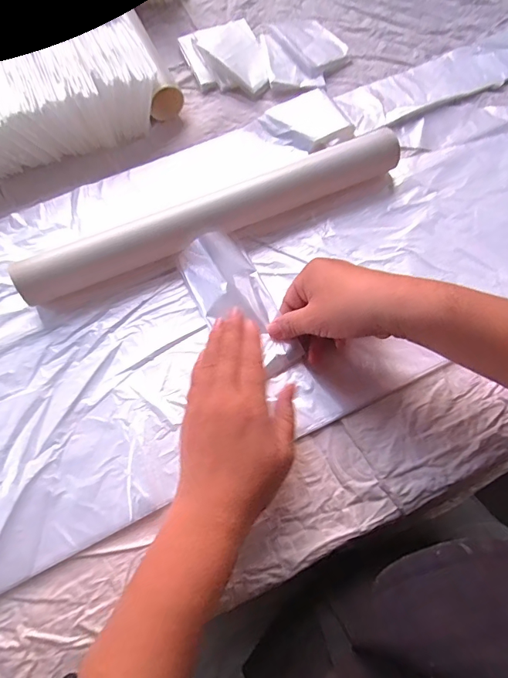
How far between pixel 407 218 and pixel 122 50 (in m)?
0.32

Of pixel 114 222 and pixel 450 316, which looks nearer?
pixel 450 316

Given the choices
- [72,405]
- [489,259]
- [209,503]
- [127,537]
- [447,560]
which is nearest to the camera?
[447,560]

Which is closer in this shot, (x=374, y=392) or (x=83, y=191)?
(x=374, y=392)

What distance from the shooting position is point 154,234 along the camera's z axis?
0.41 metres

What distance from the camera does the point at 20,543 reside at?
306 mm

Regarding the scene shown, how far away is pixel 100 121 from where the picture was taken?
422mm

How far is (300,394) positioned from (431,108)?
1.149 feet

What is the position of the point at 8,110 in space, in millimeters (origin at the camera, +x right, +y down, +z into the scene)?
(-221, -206, 387)

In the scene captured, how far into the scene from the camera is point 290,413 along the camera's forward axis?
1.000 ft

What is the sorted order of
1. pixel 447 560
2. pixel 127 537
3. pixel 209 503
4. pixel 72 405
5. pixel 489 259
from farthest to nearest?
pixel 489 259 → pixel 72 405 → pixel 127 537 → pixel 209 503 → pixel 447 560

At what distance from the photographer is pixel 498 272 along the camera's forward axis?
388mm

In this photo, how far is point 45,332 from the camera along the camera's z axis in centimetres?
36.7

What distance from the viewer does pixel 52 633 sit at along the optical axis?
0.29 metres

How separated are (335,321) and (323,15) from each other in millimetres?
443

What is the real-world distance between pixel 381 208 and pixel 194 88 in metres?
0.25

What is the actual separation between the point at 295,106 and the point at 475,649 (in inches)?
18.69

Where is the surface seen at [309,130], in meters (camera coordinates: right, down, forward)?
(0.058, -0.219, 0.451)

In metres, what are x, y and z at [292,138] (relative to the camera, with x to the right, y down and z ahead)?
(0.040, -0.204, 0.438)

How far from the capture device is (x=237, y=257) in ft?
1.23

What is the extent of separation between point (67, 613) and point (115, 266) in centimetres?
27.3

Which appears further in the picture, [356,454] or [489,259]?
[489,259]

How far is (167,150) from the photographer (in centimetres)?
44.5
